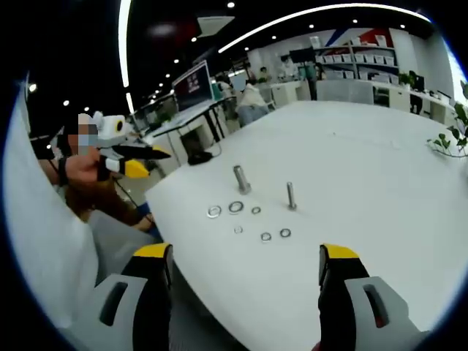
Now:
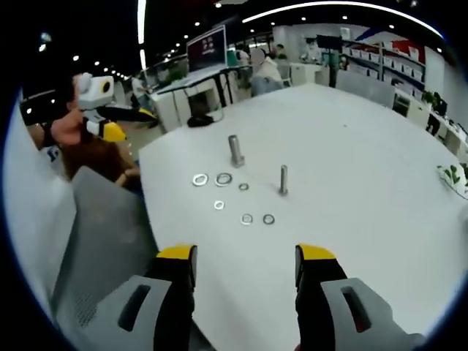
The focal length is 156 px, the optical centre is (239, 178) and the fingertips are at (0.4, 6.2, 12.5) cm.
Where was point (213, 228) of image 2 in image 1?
[236, 251]
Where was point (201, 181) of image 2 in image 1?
[215, 213]
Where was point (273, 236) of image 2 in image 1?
[291, 247]
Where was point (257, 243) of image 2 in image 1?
[279, 255]
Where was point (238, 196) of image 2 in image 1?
[253, 219]
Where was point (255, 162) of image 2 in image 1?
[261, 185]
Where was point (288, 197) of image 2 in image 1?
[298, 210]
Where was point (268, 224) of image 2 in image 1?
[285, 237]
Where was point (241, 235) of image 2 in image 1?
[262, 253]
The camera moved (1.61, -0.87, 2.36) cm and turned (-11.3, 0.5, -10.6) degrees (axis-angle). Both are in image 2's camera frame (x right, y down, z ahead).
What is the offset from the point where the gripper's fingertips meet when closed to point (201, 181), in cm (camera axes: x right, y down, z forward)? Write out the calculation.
Match in image 1: (215, 213)
Lens distortion: small
Without the rotation = (215, 213) rotated by (11.3, -0.5, 10.6) degrees = (211, 177)
Parallax in x = 211 − 201 = 10 px
Pixels from centre = 211 − 239 = -28 px
Depth = (focal length × move right − pixels from centre × move ahead) ÷ parallax = (156 × 1.61 − (-28) × 2.36) ÷ 10 = (251.16 − (-66.08)) ÷ 10 = 317.24 ÷ 10 = 31.7 cm
Right of the camera ≈ -8.0 cm
Down from the camera ≈ 0.6 cm
Offset = (right, down, depth) − fingertips = (-8.0, 0.6, 31.7) − (0.4, 6.2, 12.5) = (-8.4, -5.6, 19.2) cm
Between the fingers? no
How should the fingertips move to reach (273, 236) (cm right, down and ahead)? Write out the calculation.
Match in image 1: (291, 247)
Lens distortion: too large to triangulate
Estimated depth ≈ 21.1 cm
Right of the camera ≈ 4.8 cm
Down from the camera ≈ 8.4 cm
Offset = (right, down, depth) − fingertips = (4.8, 8.4, 21.1) − (0.4, 6.2, 12.5) = (4.4, 2.2, 8.6) cm
Between the fingers? no
